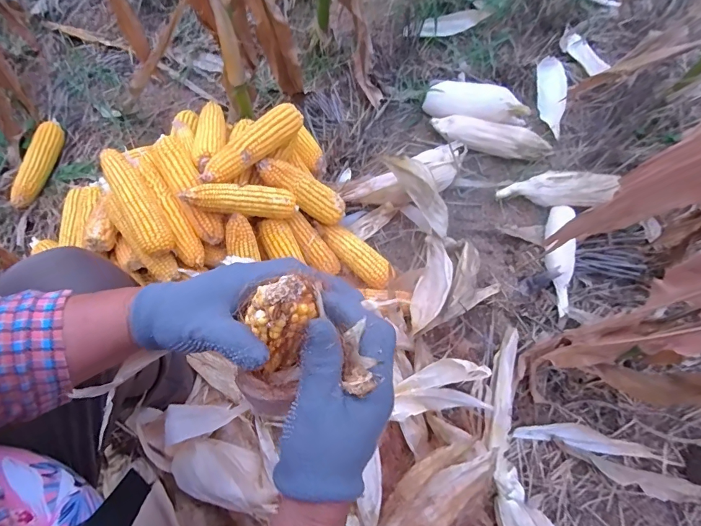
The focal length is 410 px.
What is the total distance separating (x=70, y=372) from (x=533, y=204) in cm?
94.0

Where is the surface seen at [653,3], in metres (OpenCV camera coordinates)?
(0.799, -0.692, 1.186)

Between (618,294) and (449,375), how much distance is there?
49.2cm

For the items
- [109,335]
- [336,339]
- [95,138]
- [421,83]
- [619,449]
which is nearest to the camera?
[336,339]

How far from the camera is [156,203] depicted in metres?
0.675

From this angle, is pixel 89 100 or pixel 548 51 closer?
pixel 89 100

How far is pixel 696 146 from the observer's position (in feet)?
1.250

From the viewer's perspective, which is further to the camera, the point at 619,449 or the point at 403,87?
the point at 403,87

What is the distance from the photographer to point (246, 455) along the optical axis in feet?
2.106

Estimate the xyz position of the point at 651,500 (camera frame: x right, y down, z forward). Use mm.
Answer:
(507, 405, 758)

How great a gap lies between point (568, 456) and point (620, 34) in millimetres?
1056

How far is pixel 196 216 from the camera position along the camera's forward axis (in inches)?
26.53

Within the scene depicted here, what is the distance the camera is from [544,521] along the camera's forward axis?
73.7 centimetres

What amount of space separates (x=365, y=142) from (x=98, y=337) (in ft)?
2.530

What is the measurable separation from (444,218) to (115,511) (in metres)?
0.686

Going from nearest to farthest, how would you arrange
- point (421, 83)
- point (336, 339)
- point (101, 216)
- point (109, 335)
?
1. point (336, 339)
2. point (109, 335)
3. point (101, 216)
4. point (421, 83)

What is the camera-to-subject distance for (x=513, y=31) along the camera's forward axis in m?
1.115

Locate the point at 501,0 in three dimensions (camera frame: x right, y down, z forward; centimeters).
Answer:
(39.5, -70.1, 114.1)

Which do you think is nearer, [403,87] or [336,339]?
[336,339]

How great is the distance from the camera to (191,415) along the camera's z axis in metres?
0.612

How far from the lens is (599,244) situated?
91.4 cm

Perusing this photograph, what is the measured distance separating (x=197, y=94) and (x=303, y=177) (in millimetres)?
439

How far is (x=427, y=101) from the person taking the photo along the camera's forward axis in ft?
3.274
